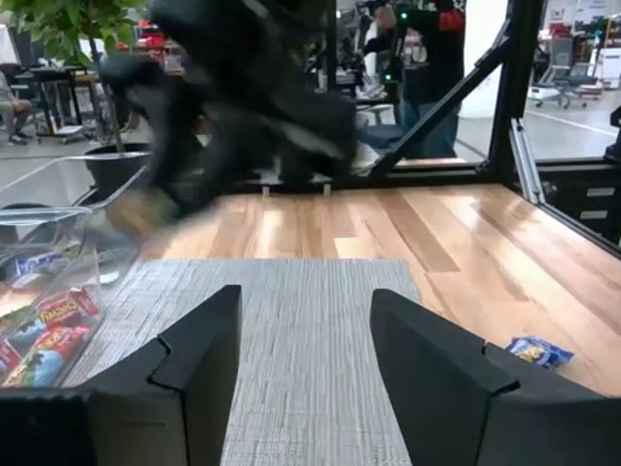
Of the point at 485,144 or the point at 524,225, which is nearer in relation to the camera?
the point at 524,225

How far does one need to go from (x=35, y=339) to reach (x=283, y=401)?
0.22m

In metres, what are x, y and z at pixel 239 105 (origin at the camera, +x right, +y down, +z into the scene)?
(-0.042, -0.075, 0.245)

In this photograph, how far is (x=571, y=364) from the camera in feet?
1.14

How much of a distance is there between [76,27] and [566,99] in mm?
5025

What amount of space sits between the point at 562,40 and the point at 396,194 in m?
4.59

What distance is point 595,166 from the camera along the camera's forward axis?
792mm

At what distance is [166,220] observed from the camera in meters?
0.26

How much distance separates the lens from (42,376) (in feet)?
1.02

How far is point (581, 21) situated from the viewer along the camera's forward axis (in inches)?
165.25

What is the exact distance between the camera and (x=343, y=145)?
240mm

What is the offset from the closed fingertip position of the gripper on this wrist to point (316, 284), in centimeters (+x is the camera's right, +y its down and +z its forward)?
(0.4, 3.6, 35.4)

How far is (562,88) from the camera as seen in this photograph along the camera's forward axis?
14.436ft

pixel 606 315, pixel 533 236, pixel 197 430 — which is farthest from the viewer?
pixel 533 236

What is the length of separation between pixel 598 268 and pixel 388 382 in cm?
49.6

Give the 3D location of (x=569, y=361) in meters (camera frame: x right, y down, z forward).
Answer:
(0.208, 0.104, 0.350)

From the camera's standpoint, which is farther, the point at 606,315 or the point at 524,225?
the point at 524,225

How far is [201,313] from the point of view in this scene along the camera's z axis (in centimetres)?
8.5

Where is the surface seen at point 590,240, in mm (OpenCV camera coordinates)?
(352, 9, 554)

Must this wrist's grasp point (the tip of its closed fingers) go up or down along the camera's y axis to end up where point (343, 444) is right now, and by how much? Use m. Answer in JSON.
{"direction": "down", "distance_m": 0.118}

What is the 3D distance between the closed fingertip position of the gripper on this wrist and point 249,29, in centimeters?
17.6

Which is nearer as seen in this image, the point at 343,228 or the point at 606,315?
the point at 606,315

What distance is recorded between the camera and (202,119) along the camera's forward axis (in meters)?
0.26

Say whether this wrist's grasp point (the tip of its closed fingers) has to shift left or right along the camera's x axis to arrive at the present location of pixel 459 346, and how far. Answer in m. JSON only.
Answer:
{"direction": "right", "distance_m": 0.025}

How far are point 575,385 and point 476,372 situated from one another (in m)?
0.01

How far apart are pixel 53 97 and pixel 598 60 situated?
550.1 cm

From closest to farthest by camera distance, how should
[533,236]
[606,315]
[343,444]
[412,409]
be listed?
[412,409] → [343,444] → [606,315] → [533,236]
